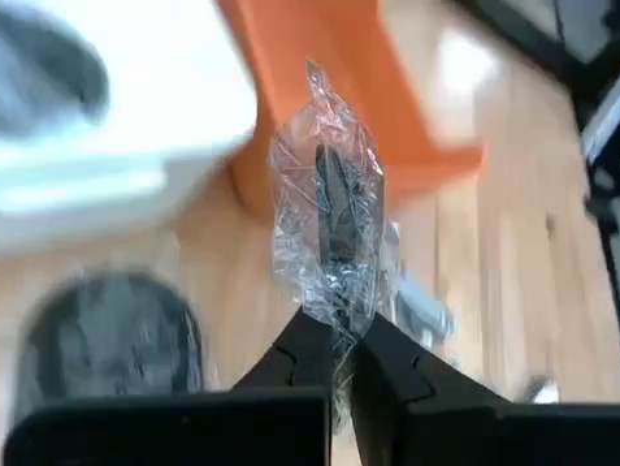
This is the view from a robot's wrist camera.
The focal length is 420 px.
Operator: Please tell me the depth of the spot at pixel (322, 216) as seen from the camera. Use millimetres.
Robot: About 97 mm.
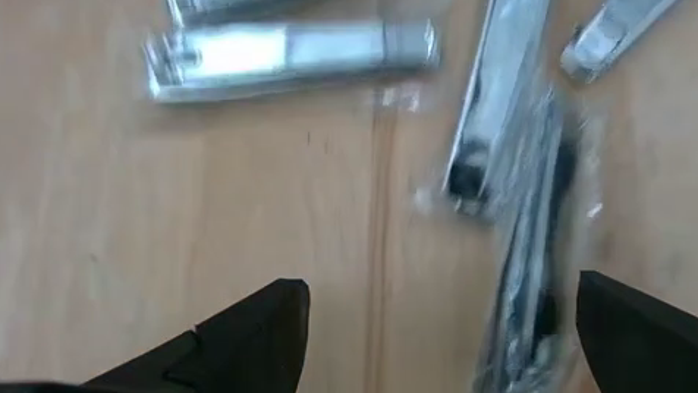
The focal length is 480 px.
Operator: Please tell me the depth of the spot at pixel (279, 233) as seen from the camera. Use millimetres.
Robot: About 130 mm.
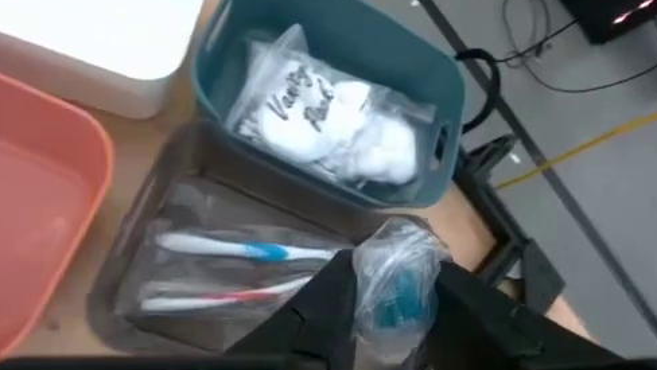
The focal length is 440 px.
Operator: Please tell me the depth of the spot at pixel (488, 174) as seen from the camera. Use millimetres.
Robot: About 422 mm.
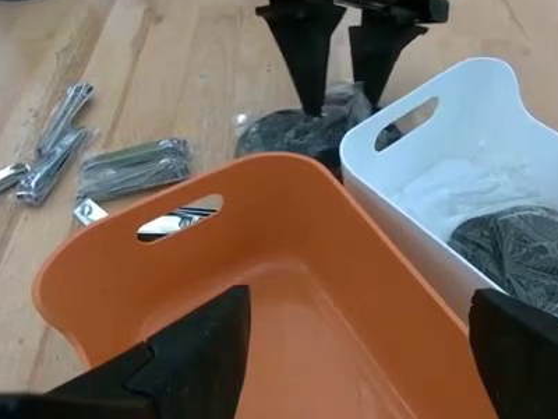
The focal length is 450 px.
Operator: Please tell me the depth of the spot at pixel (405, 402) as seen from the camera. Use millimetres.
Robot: About 221 mm.
